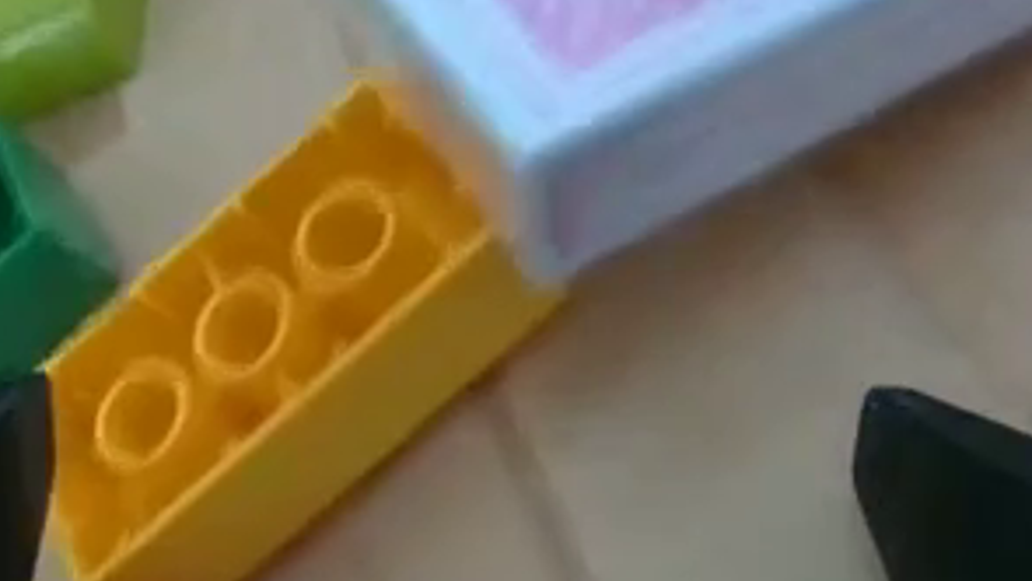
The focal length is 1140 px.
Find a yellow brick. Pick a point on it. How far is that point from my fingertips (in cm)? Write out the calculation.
Where the fingertips would meet: at (461, 424), depth ≈ 10.9 cm
Yellow brick: at (278, 351), depth ≈ 13.0 cm
Ahead = object depth − fingertip depth = 13.0 − 10.9 = 2.1 cm
Right of the fingertips ≈ -1.9 cm
Down from the fingertips ≈ -0.5 cm
Distance = √(ahead² + right² + down²) = √(2.1² + (-1.9)² + (-0.5)²) = 2.9 cm
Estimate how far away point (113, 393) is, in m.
0.137
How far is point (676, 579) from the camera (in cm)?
11.8
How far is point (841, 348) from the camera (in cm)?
12.0
